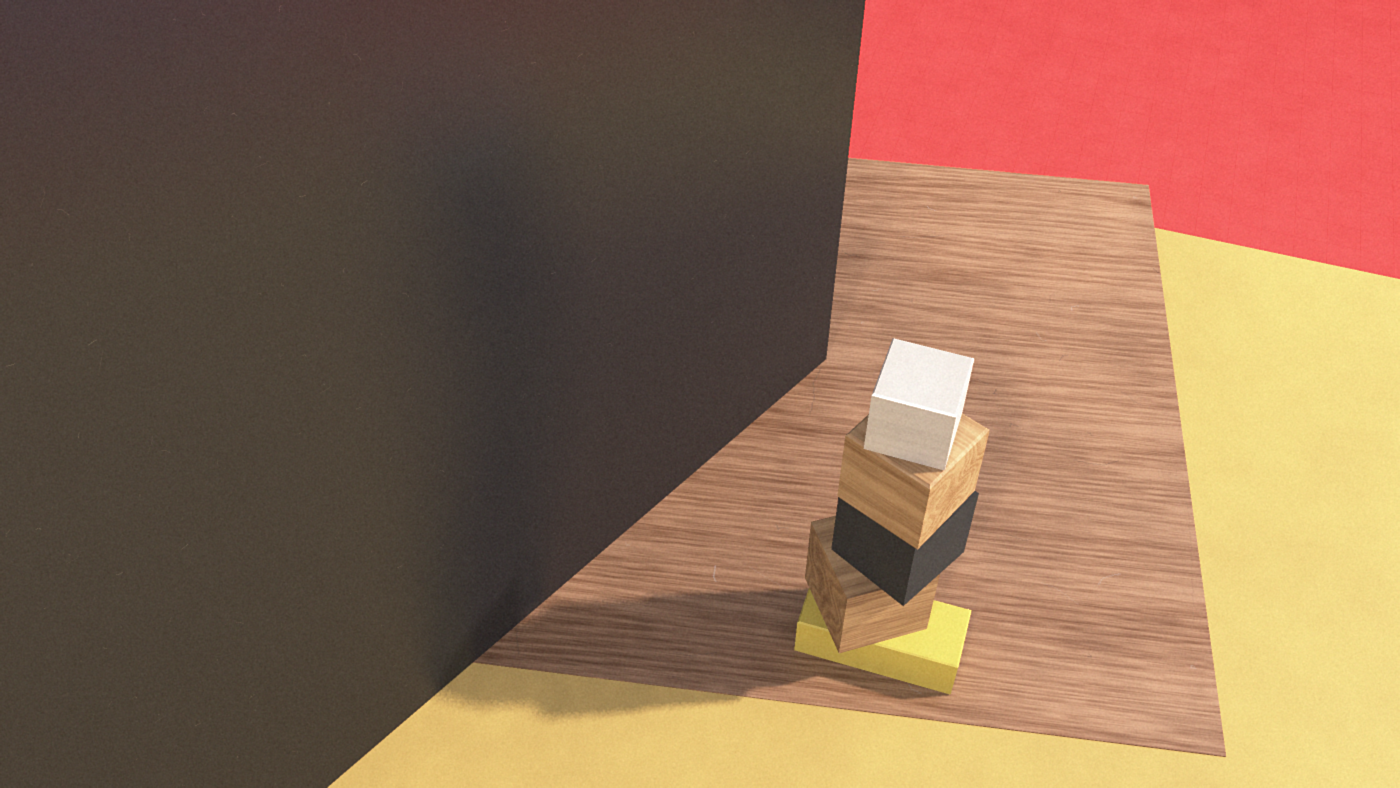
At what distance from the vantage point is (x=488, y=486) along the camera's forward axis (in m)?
0.45

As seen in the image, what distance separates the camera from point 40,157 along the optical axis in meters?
0.27

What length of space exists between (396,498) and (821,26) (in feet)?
0.69

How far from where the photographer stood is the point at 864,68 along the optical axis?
6.944ft

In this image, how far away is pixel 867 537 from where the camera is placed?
45.3 cm

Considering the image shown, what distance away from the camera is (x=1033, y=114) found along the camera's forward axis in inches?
80.29

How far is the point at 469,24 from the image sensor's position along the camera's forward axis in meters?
0.34

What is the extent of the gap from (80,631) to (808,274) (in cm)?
31.0

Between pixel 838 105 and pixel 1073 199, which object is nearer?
pixel 838 105

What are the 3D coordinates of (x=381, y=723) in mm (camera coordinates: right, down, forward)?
(-111, 115, 476)

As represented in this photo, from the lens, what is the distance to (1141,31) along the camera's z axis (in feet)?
7.20

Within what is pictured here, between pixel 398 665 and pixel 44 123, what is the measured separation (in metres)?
0.25

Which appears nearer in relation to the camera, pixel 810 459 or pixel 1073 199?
pixel 810 459

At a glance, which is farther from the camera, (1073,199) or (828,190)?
(1073,199)

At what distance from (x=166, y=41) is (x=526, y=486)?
0.23 metres

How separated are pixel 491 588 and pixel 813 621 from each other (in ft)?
0.38

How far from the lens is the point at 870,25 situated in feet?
7.21

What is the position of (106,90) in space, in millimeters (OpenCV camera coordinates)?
(-118, -60, 271)

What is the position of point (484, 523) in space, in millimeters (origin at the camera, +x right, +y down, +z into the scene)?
(-73, 44, 461)

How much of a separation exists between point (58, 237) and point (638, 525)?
300 millimetres

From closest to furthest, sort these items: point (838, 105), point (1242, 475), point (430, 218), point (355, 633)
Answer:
1. point (430, 218)
2. point (355, 633)
3. point (838, 105)
4. point (1242, 475)

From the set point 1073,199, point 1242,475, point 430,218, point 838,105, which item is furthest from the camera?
point 1073,199

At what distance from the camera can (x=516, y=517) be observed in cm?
47.5
